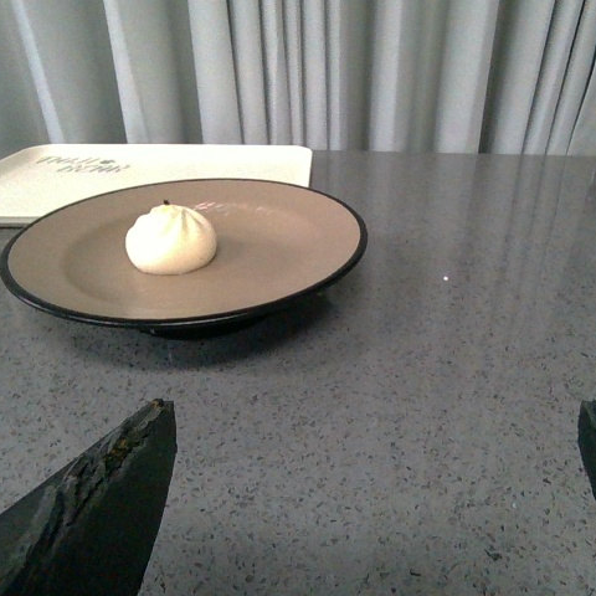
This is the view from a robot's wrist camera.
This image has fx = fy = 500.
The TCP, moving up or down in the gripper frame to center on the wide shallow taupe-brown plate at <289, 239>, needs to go 7.2 centimetres down.
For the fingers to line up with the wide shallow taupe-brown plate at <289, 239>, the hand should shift 3.6 centimetres left.
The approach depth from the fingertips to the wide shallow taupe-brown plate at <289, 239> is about 26.5 centimetres.
